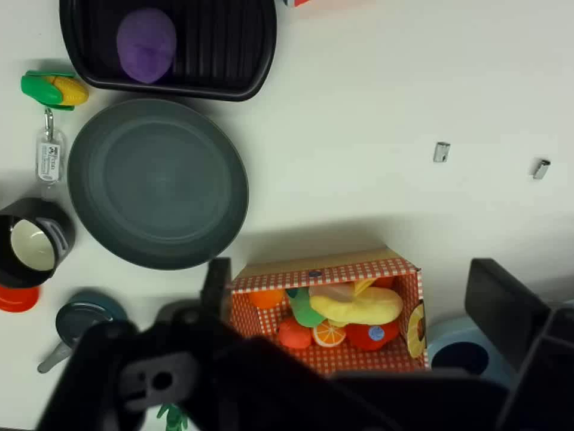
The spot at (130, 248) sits 63.0 centimetres from the camera.
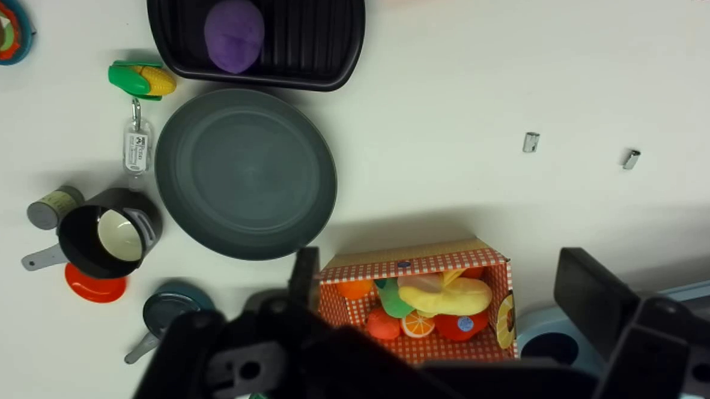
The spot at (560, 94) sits 55.5 centimetres from the camera.
